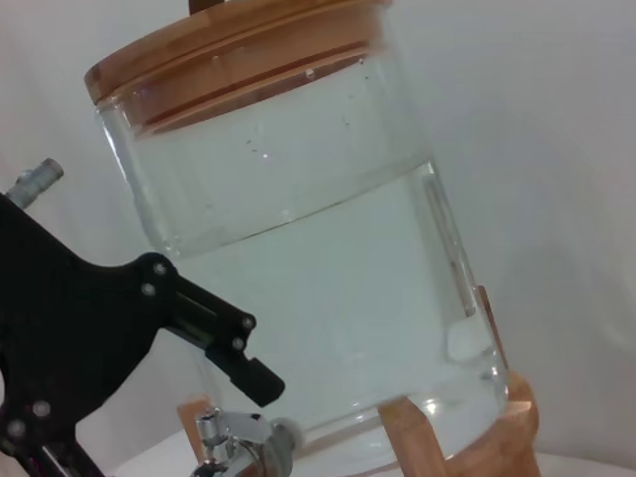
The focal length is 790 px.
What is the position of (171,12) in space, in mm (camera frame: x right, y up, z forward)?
(-135, 209, 732)

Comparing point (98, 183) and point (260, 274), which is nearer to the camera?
point (260, 274)

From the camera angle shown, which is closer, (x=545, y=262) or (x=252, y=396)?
(x=252, y=396)

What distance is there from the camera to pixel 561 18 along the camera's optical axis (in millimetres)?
455

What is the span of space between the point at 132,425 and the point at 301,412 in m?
0.90

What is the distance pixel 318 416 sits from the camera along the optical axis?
37.3 centimetres

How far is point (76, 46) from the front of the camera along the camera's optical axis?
35.26 inches

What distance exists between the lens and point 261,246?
361mm

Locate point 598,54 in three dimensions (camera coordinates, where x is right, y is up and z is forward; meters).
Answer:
(0.154, 0.102, 0.445)

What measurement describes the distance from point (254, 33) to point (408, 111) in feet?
0.28

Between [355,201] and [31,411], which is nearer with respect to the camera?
[31,411]

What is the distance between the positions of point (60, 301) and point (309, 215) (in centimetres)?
12.8

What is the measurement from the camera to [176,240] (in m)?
0.37

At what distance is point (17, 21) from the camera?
98.7cm

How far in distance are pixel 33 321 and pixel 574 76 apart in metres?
0.33

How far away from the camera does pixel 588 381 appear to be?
0.53 m

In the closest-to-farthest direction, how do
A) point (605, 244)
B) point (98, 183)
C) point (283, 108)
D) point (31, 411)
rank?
point (31, 411)
point (283, 108)
point (605, 244)
point (98, 183)

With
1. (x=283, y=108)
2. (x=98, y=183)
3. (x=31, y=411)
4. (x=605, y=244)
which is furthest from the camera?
(x=98, y=183)

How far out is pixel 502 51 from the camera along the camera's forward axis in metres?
0.49

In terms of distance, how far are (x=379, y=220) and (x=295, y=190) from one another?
0.04 meters

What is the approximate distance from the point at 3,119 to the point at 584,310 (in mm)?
914

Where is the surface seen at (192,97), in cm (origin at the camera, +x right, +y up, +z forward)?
(-5.5, 6.2, 34.8)

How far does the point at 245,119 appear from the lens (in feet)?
1.15
